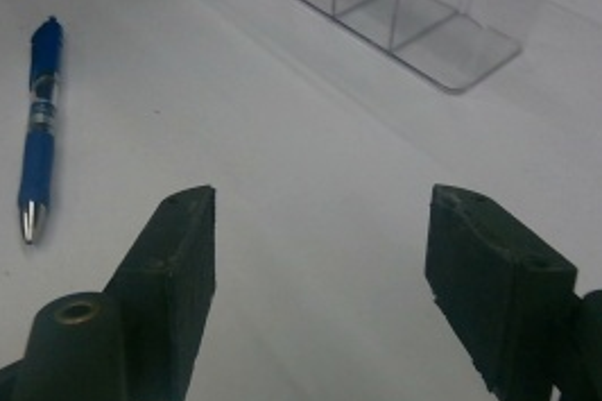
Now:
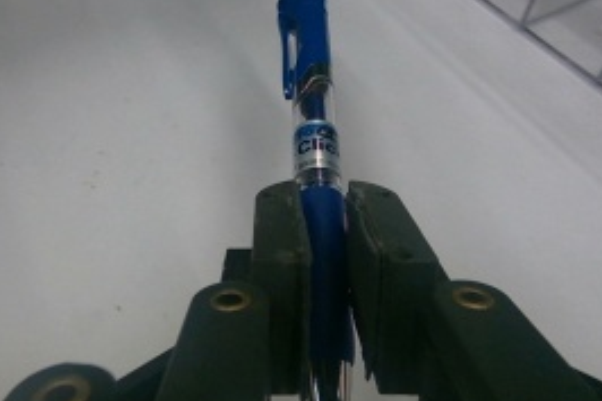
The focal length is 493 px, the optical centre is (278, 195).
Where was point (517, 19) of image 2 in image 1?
[329, 13]
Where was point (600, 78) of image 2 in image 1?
[391, 50]
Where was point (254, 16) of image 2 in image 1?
[116, 37]
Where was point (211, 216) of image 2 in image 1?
[82, 195]
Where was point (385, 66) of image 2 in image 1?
[225, 63]
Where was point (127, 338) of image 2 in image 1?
[15, 296]
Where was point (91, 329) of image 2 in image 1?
out of view
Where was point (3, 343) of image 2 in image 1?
out of view
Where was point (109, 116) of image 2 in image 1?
out of view
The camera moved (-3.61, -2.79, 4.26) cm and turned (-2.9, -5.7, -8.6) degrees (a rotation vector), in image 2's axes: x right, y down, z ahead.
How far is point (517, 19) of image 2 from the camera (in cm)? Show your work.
Same point in image 1: (329, 13)
Lens distortion: small
With the camera's turn undone = (329, 13) rotated by (2.9, 5.7, 8.6) degrees = (410, -6)
Disparity in x = 410 − 517 = -107 px
Pixels from centre = 410 − 278 = 132 px
Depth = (focal length × move right − pixels from centre × move ahead) / disparity = (493 × (-3.61) − 132 × 4.26) / (-107) = (-1779.73 − 562.32) / (-107) = -2342.05 / (-107) = 21.9 cm
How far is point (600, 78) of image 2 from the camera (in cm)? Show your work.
Same point in image 1: (391, 50)
Lens distortion: small
With the camera's turn undone = (391, 50) rotated by (2.9, 5.7, 8.6) degrees = (470, 41)
Disparity in x = 470 − 600 = -130 px
Pixels from centre = 470 − 278 = 192 px
Depth = (focal length × move right − pixels from centre × move ahead) / disparity = (493 × (-3.61) − 192 × 4.26) / (-130) = (-1779.73 − 817.92) / (-130) = -2597.65 / (-130) = 20.0 cm
